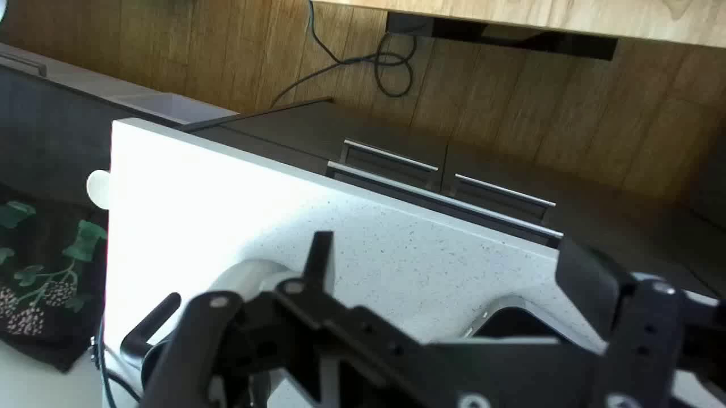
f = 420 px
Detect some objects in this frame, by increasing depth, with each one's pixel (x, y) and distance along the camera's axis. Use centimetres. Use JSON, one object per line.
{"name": "white round knob", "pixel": [98, 182], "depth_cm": 91.6}
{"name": "black floral cloth", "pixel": [53, 253], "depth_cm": 98.3}
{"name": "dark kitchen cabinet", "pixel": [53, 135], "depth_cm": 104.8}
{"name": "black cable", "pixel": [374, 58], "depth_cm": 134.2}

